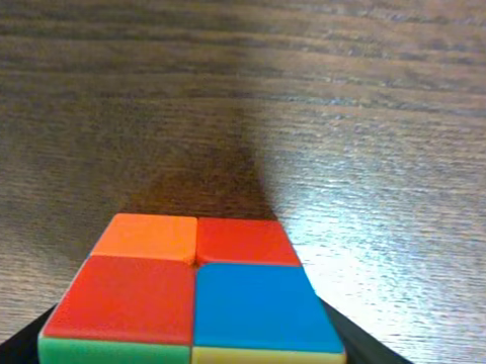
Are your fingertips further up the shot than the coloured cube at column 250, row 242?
No.
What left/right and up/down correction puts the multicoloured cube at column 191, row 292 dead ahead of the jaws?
0.001 metres to the left, 0.024 metres up.
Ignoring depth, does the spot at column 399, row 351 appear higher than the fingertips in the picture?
No.
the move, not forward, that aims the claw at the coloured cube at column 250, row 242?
0.014 metres to the right, 0.022 metres up.
